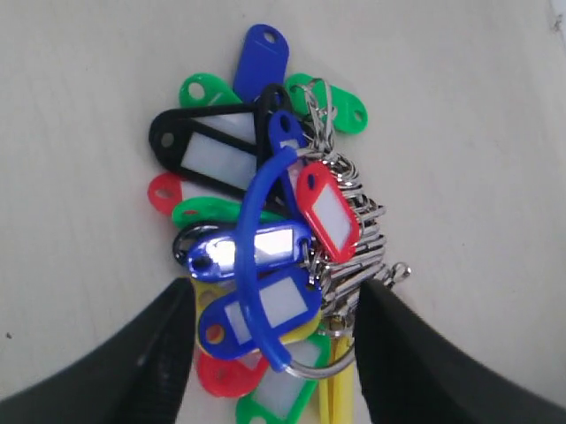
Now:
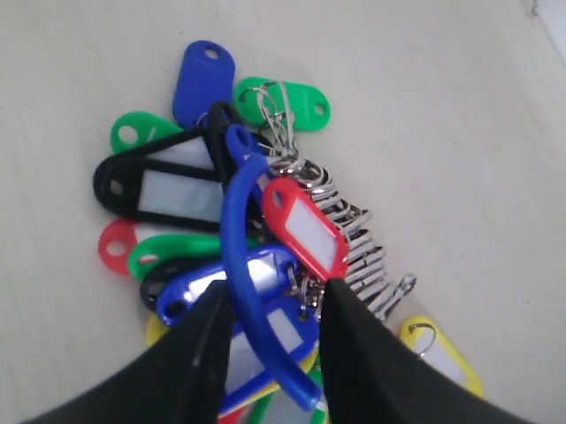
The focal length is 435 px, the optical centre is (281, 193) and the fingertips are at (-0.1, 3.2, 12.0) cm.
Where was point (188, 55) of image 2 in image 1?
[249, 36]
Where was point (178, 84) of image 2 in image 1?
[239, 62]
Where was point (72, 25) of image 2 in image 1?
out of view
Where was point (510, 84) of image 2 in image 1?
[525, 95]
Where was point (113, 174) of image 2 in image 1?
[166, 128]
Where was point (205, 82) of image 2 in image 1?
[262, 64]
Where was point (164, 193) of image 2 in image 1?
[206, 156]
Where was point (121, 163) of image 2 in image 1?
[173, 121]
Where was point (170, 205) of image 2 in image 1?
[210, 167]
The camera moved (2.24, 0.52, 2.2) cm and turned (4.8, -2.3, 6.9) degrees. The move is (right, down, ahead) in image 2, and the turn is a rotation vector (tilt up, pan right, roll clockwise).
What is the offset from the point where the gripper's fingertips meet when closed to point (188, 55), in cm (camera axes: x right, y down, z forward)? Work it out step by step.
In image 1: (249, 36)
Lens distortion: small
Without the rotation = (249, 36) rotated by (-4.8, 2.3, -6.9) degrees = (251, 80)
Disparity in x = 251 - 188 = 63 px
Pixels from centre = 251 - 281 = -30 px
Depth = (focal length · move right - pixels from centre · move ahead) / disparity = (435 · 2.24 - (-30) · 2.2) / 63 = (974.4 - (-66)) / 63 = 1040.4 / 63 = 16.5 cm
Right of the camera = (x - centre x) · depth / focal length = (188 - 281) · 16.5 / 435 = -3.5 cm
Down from the camera = (y - centre y) · depth / focal length = (55 - 193) · 16.5 / 435 = -5.2 cm
From the fingertips = (right, down, depth) - fingertips = (-3.5, -5.2, 16.5) - (-0.1, 3.2, 12.0) = (-3.4, -8.4, 4.5) cm
Is that point where the fingertips would close? no
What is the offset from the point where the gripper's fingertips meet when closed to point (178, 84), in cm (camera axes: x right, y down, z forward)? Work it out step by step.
In image 1: (239, 62)
Lens distortion: small
Without the rotation = (239, 62) rotated by (-4.8, 2.3, -6.9) degrees = (244, 106)
Disparity in x = 244 - 178 = 66 px
Pixels from centre = 244 - 281 = -37 px
Depth = (focal length · move right - pixels from centre · move ahead) / disparity = (435 · 2.24 - (-37) · 2.2) / 66 = (974.4 - (-81.4)) / 66 = 1055.8 / 66 = 16.0 cm
Right of the camera = (x - centre x) · depth / focal length = (178 - 281) · 16.0 / 435 = -3.8 cm
Down from the camera = (y - centre y) · depth / focal length = (84 - 193) · 16.0 / 435 = -4.0 cm
From the fingertips = (right, down, depth) - fingertips = (-3.8, -4.0, 16.0) - (-0.1, 3.2, 12.0) = (-3.7, -7.2, 4.0) cm
Is that point where the fingertips would close? no
